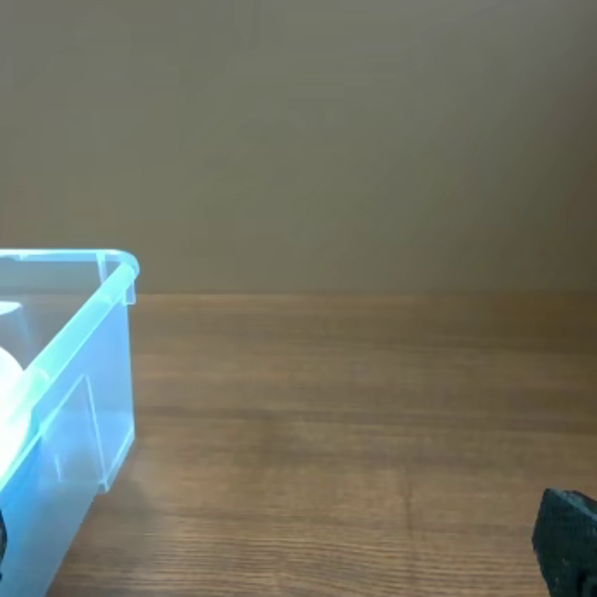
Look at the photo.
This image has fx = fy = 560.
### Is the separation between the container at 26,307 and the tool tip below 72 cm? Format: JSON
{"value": true}

